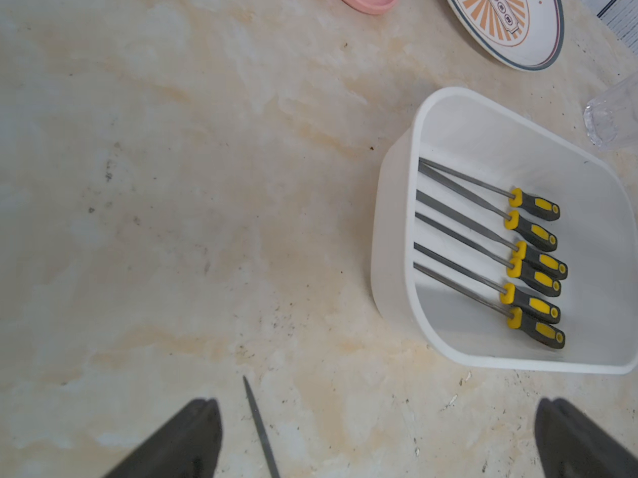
Looking at this frame, should the TCP go left to align with the yellow-and-black handle at pixel <544, 262>?
no
Relative to the TCP, is the white storage box at pixel <473, 136> off to the right?
yes
Along the approach direction, how far must the gripper still advance to reach the white storage box at pixel <473, 136> in m? Reply in plain English.
The white storage box at pixel <473, 136>: 0.199 m.
If the gripper moves 0.1 m in the direction it points, is it still short of the yellow-and-black handle at pixel <544, 262>, or not?
yes
